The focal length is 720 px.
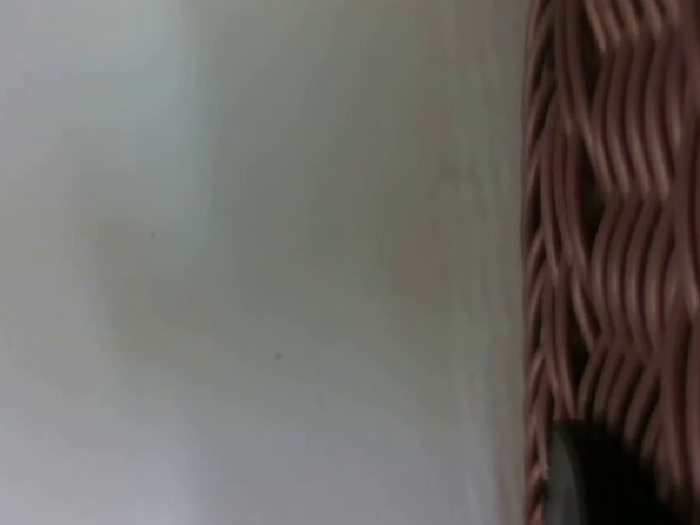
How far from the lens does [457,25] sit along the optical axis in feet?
0.555

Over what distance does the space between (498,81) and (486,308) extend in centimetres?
5.4

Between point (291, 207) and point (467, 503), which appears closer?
point (291, 207)

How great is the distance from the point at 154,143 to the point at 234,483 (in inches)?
2.84

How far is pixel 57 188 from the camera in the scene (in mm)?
137

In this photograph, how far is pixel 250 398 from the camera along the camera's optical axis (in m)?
0.153

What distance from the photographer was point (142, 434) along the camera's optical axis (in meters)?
0.144

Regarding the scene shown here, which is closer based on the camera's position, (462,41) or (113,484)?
(113,484)

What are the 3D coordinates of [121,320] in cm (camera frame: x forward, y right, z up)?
(14.2, -4.5, -1.1)

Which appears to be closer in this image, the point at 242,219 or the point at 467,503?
the point at 242,219

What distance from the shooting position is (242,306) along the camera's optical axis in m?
0.151

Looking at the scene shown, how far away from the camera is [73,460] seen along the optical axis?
13.9 cm

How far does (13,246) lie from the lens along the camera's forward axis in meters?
0.134

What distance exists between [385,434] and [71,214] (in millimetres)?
83

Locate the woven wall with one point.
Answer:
(626, 211)

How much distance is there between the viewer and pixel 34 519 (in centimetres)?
13.7

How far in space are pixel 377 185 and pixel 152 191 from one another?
0.162ft

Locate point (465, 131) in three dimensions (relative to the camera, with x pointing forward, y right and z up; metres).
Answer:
(0.171, 0.027, 0.031)
